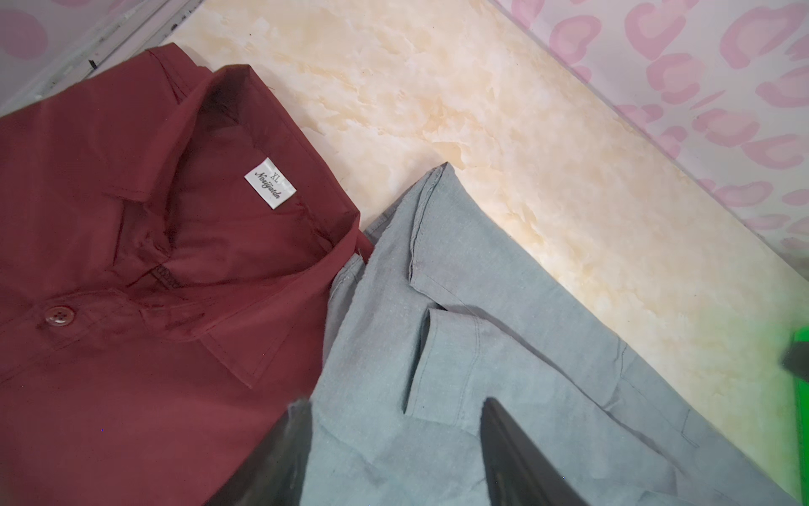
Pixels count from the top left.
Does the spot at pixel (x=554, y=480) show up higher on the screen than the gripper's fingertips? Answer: No.
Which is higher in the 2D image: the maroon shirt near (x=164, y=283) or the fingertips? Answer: The maroon shirt near (x=164, y=283).
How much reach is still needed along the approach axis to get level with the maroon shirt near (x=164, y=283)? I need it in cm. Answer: 10.2 cm forward.
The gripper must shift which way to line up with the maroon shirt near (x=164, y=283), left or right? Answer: Left.
